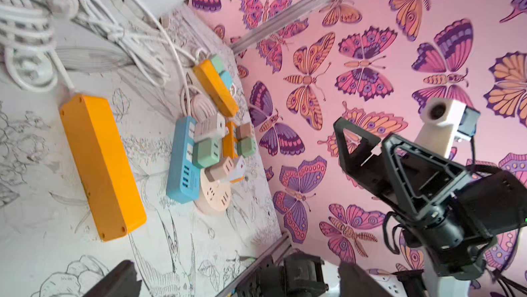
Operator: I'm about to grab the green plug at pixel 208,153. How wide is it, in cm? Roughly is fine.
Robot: 5 centimetres
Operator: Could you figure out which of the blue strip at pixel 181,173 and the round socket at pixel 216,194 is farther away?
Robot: the round socket
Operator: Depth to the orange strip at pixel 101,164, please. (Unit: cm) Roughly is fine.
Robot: 25 centimetres
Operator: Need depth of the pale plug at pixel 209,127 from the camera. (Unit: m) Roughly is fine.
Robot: 0.42 metres
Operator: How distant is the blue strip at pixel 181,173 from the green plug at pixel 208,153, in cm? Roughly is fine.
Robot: 6 centimetres
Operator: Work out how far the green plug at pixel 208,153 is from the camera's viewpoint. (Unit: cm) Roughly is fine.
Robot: 40 centimetres
